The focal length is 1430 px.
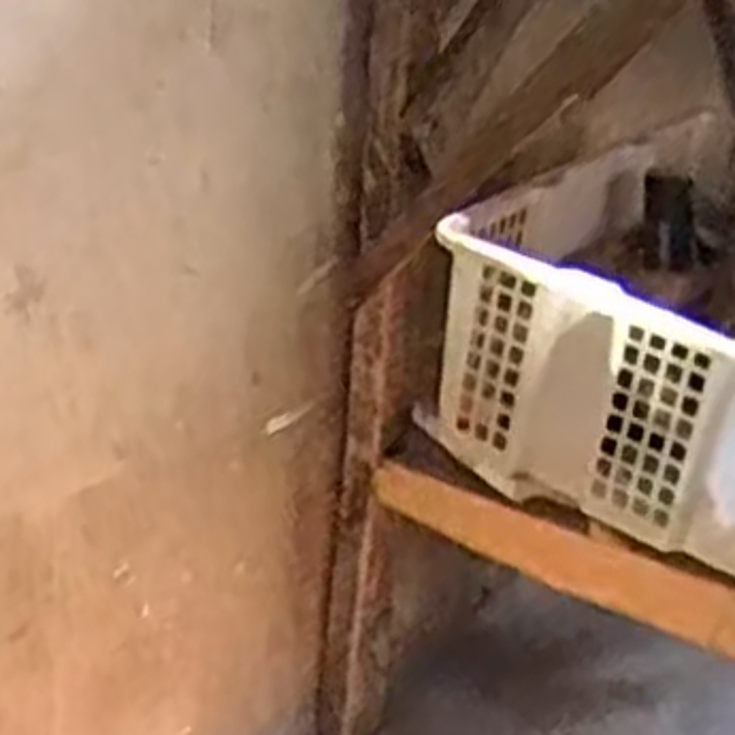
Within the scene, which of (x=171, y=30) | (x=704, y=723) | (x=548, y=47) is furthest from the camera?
(x=704, y=723)

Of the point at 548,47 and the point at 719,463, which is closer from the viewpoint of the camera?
the point at 719,463

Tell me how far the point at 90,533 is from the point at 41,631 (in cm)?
6.6

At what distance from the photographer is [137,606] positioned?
98.2 centimetres

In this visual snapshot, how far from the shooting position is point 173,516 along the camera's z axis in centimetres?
98.9

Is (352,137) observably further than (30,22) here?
Yes

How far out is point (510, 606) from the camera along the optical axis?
1297 mm

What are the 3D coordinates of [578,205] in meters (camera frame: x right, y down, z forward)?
(0.169, -0.130, 1.132)

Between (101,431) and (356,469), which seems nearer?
(101,431)

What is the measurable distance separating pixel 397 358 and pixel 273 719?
0.305 meters

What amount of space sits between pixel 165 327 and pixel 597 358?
11.06 inches

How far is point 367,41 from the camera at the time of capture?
1017 mm

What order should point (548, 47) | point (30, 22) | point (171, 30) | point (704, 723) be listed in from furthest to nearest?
point (704, 723)
point (548, 47)
point (171, 30)
point (30, 22)

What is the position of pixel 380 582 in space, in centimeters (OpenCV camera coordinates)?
(1.0, 16.9, 114.8)

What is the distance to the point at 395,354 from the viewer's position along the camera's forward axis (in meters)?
1.065

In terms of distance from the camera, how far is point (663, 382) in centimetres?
88.3

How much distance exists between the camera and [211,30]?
0.897m

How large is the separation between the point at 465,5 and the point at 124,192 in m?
0.305

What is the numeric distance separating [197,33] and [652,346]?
346mm

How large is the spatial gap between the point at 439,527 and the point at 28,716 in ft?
1.087

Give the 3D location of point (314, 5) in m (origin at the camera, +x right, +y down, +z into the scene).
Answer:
(-0.038, -0.256, 0.992)

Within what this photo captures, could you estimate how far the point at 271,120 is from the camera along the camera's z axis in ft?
3.196

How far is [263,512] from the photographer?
3.521ft
